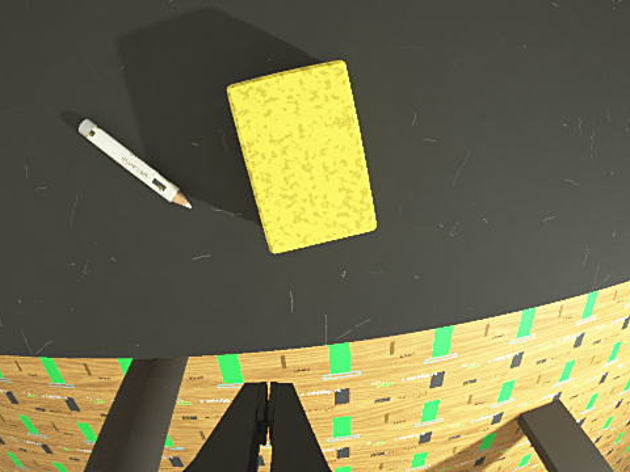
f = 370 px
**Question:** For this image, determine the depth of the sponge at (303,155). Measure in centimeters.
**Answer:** 18.9

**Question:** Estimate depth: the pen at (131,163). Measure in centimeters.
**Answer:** 20.7

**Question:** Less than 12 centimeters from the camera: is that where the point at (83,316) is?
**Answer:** Nope

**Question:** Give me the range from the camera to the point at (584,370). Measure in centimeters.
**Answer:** 138.4

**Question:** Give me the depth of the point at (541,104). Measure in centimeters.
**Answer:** 22.9

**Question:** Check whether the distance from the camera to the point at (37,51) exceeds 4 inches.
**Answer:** Yep

